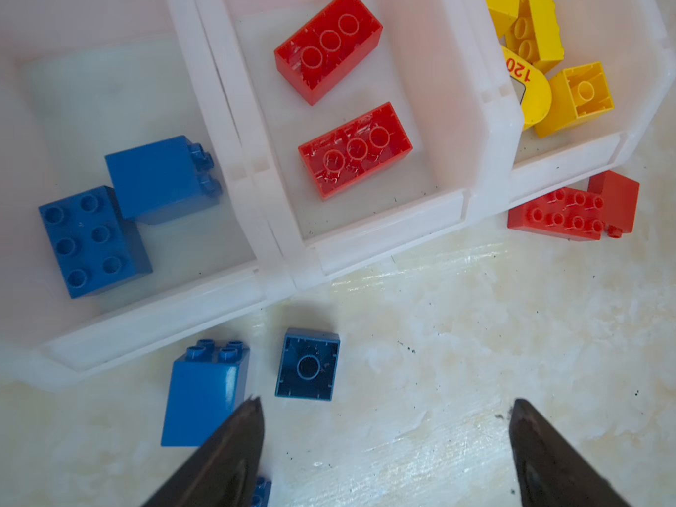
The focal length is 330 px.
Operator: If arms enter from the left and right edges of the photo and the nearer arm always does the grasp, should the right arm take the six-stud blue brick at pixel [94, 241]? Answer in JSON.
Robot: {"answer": "no"}
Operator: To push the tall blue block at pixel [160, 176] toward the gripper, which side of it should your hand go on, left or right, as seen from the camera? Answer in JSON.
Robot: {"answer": "left"}
